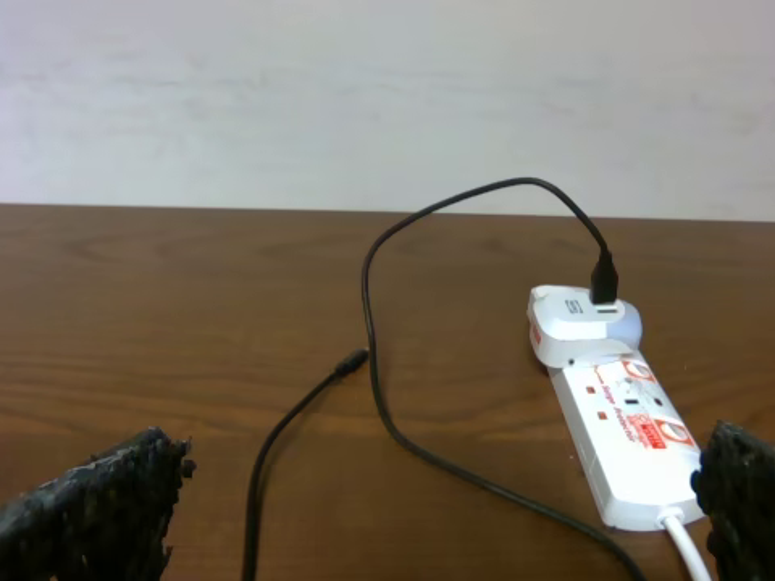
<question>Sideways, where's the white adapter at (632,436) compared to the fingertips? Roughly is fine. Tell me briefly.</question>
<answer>11 cm to the right, roughly.</answer>
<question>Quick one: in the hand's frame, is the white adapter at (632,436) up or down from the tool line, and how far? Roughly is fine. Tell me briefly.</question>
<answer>It's 12 cm down in the gripper's frame.</answer>
